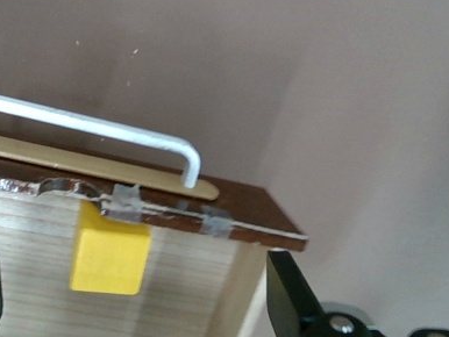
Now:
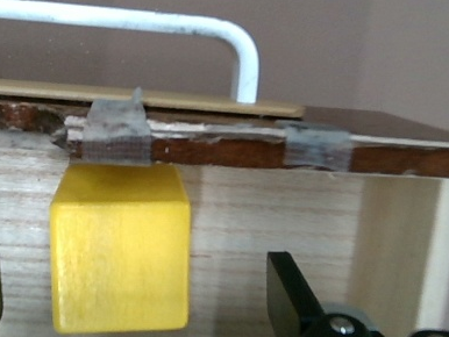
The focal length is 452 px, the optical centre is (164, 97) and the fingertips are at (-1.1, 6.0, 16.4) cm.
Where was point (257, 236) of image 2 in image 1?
[180, 246]
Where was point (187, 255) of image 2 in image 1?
[144, 261]
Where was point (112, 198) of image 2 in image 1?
[112, 229]
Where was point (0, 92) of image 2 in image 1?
[65, 168]
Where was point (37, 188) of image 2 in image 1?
[61, 205]
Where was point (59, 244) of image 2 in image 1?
[81, 248]
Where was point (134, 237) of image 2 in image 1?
[120, 249]
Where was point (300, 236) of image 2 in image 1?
[204, 249]
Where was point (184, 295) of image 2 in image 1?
[138, 280]
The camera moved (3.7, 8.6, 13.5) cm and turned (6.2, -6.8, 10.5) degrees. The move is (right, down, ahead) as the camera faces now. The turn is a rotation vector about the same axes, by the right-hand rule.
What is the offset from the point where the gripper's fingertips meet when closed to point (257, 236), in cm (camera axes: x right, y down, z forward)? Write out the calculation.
Match in image 1: (180, 246)
Lens distortion: small
Without the rotation = (180, 246) rotated by (-6.2, 6.8, -10.5) degrees = (269, 294)
Shift in y = 294 - 236 = 58 px
Pixels from centre = 294 - 97 = 197 px
Depth = (focal length * move down - pixels from centre * move ahead) / shift = (452 * 8.6 - 197 * 13.5) / 58 = (3887.2 - 2659.5) / 58 = 1227.7 / 58 = 21.2 cm
Right of the camera = (x - centre x) * depth / focal length = (257 - 164) * 21.2 / 452 = 4.4 cm
Down from the camera = (y - centre y) * depth / focal length = (236 - 97) * 21.2 / 452 = 6.5 cm
From the fingertips = (right, down, depth) - fingertips = (4.4, 6.5, 21.2) - (-1.1, 6.0, 16.4) = (5.5, 0.5, 4.8) cm
Between the fingers? no
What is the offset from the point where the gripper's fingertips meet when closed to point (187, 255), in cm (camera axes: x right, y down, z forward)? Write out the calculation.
Match in image 1: (144, 261)
Lens distortion: small
Without the rotation = (144, 261) rotated by (-6.2, 6.8, -10.5) degrees = (234, 316)
Shift in y = 316 - 255 = 61 px
Pixels from centre = 316 - 97 = 219 px
Depth = (focal length * move down - pixels from centre * move ahead) / shift = (452 * 8.6 - 219 * 13.5) / 61 = (3887.2 - 2956.5) / 61 = 930.7 / 61 = 15.3 cm
Right of the camera = (x - centre x) * depth / focal length = (187 - 164) * 15.3 / 452 = 0.8 cm
Down from the camera = (y - centre y) * depth / focal length = (255 - 97) * 15.3 / 452 = 5.3 cm
From the fingertips = (right, down, depth) - fingertips = (0.8, 5.3, 15.3) - (-1.1, 6.0, 16.4) = (1.9, -0.7, -1.1) cm
Between the fingers? yes
